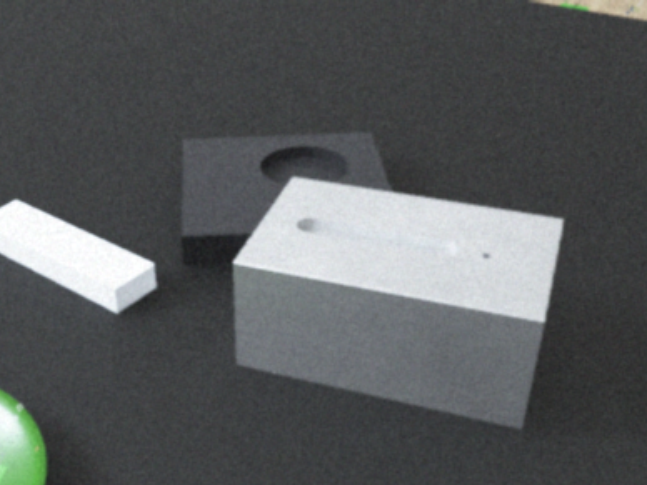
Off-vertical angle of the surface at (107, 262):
90°
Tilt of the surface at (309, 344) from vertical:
0°
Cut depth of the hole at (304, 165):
0.8 cm
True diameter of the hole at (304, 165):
5.4 cm
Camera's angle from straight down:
58°
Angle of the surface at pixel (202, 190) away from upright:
90°
